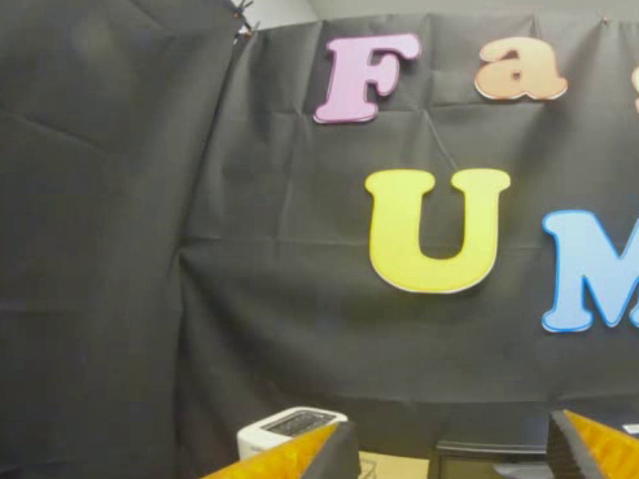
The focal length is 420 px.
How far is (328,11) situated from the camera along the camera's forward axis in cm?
236.8

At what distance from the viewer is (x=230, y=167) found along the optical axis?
3.756 ft

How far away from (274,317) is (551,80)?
1.015m

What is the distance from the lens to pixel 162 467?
0.872 m

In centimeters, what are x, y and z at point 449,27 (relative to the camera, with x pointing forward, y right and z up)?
(106.2, 34.7, 73.8)

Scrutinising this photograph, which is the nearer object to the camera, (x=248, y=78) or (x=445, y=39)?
(x=445, y=39)

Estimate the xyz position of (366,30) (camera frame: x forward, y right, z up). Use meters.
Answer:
(1.162, 0.103, 0.753)

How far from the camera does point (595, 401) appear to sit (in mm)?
695

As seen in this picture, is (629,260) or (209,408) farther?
(209,408)

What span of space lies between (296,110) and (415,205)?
0.483 m

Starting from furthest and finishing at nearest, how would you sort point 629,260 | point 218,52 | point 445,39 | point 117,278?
point 218,52 > point 445,39 > point 117,278 > point 629,260

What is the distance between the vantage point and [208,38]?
46.61 inches

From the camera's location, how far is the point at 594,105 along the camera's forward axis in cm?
85.1

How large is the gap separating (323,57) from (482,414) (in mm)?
1168

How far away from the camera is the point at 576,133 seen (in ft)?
2.820

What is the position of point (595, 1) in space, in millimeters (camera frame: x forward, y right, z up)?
(1686, 1522, 1685)

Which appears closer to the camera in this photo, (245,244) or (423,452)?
(423,452)

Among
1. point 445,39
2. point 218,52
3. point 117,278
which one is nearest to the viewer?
point 117,278

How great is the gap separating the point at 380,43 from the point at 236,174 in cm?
61.3

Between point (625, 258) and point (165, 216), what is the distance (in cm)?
113.7

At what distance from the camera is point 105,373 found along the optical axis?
0.816m

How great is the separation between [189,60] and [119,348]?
91.8 centimetres

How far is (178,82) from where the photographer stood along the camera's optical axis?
108.5cm
